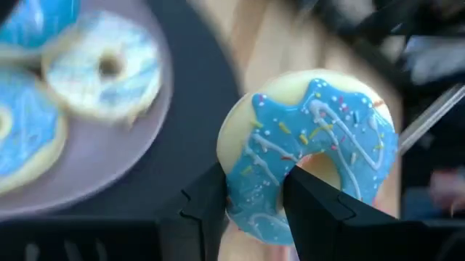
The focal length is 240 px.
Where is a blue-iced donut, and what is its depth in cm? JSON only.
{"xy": [33, 123], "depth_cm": 14.7}
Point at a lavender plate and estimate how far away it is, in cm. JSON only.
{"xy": [105, 148], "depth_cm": 18.6}
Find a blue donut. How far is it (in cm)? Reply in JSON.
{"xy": [335, 125], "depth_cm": 8.6}
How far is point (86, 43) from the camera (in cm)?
16.6
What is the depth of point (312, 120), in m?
0.084
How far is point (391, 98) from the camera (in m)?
0.491
